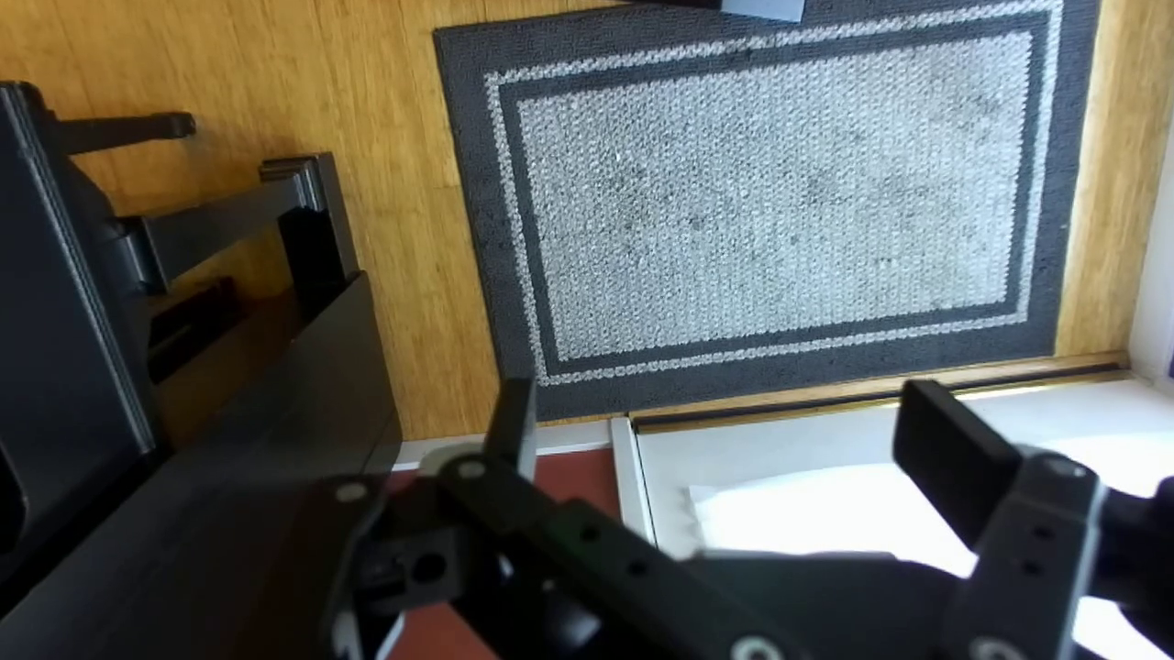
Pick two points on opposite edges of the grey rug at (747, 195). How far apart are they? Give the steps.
Physical size ≈ 121.6 cm
Opposite edges: (470, 228), (1078, 156)
Size in pixels = √((1078 - 470)² + (228 - 156)²) = 612 px
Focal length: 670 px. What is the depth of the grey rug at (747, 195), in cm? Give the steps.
Depth = focal length × physical size / size in pixels = 670 × 121.6 / 612 = 133.1 cm
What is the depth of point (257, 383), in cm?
85.3
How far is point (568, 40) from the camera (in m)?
1.222
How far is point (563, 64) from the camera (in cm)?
123.6
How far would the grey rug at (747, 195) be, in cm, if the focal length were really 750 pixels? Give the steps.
Depth = focal length × physical size / size in pixels = 750 × 121.6 / 612 = 149.0 cm
